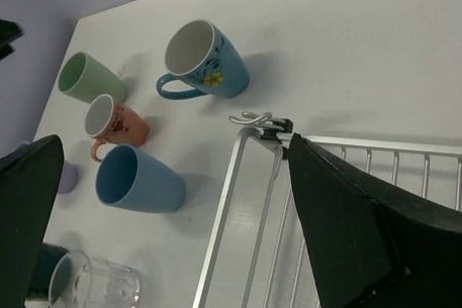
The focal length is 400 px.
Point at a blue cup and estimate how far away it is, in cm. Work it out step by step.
Position in the image: (223, 73)
Edges: (165, 61), (239, 58)
Apparent span = sqrt((239 - 165)^2 + (61 - 58)^2) = 74 px
Physical span: about 9.7 cm
Depth = focal length * physical span / apparent span = 400 * 9.7 / 74 = 52.4 cm
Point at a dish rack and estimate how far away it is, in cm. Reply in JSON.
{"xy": [459, 178], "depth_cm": 34.7}
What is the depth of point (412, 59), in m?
0.419
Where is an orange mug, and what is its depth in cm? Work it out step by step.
Position in the image: (111, 122)
Edges: (87, 133), (136, 114)
Apparent span = sqrt((136 - 87)^2 + (133 - 114)^2) = 53 px
Physical span: about 7.9 cm
Depth = focal length * physical span / apparent span = 400 * 7.9 / 53 = 59.6 cm
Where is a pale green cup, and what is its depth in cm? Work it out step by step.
Position in the image: (84, 78)
Edges: (82, 100), (105, 66)
Apparent span = sqrt((105 - 82)^2 + (100 - 66)^2) = 41 px
Physical span: about 6.9 cm
Depth = focal length * physical span / apparent span = 400 * 6.9 / 41 = 67.3 cm
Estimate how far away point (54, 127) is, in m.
0.849
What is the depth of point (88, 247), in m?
0.624
